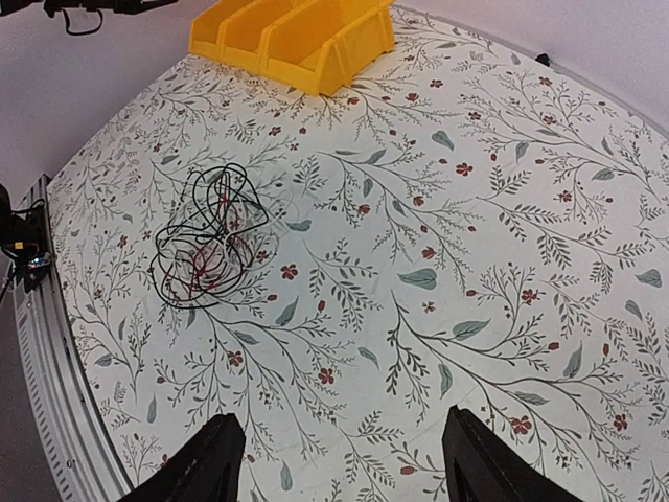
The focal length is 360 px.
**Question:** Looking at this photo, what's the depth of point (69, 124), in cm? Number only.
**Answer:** 58.6

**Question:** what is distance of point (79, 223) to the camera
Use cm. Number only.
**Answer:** 46.9

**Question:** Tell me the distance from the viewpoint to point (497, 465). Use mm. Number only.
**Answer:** 60

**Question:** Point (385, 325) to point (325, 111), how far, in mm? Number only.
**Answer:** 277

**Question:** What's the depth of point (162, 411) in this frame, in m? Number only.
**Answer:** 0.299

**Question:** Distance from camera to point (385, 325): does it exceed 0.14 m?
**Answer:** Yes

